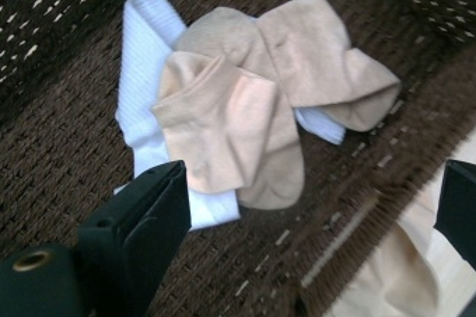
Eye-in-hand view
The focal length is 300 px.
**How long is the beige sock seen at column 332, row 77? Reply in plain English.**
close to 11.9 centimetres

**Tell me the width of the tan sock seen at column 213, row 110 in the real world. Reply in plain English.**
About 8.2 centimetres, judging by the image.

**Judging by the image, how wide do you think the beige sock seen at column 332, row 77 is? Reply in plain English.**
6.1 centimetres or so.

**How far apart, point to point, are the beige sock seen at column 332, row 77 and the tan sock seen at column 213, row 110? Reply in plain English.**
That's roughly 9.1 centimetres.

